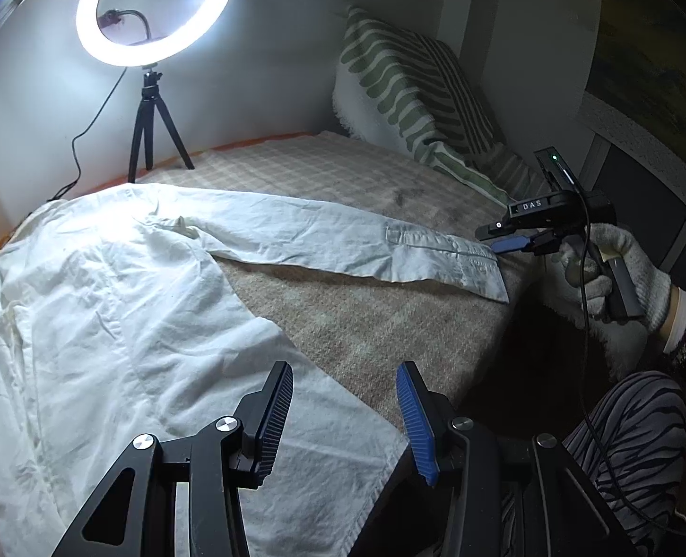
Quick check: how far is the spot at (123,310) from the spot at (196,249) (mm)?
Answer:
Close to 93 millimeters.
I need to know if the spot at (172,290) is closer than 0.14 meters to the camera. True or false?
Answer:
false
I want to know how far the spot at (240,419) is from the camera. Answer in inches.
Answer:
The camera is 2.9 inches from the spot at (240,419).
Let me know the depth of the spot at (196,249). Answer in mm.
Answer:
The depth is 255 millimeters.
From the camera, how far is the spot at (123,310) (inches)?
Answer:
The camera is 7.9 inches from the spot at (123,310).
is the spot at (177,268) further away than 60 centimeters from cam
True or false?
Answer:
false
